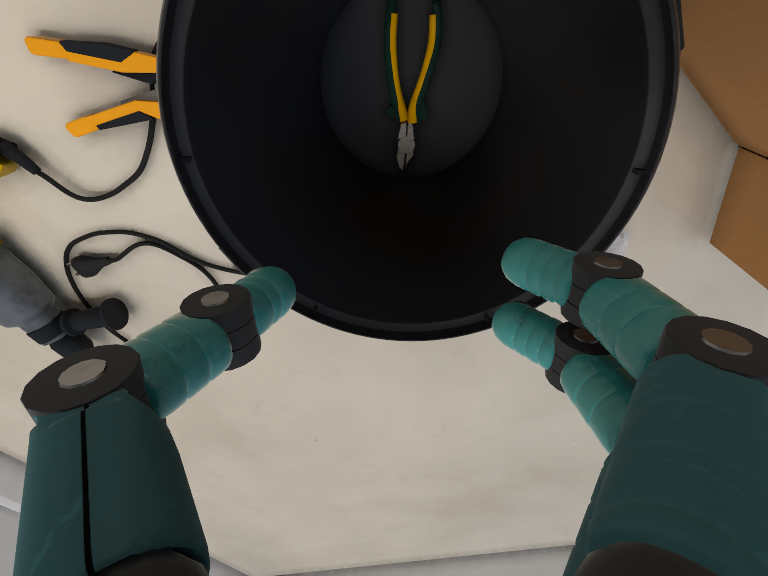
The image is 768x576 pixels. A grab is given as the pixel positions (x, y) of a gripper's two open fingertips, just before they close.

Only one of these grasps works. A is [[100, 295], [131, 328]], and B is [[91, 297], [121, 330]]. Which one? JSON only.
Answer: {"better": "A", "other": "misses"}

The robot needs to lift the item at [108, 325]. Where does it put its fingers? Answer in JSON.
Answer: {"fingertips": [[96, 303], [135, 319]]}

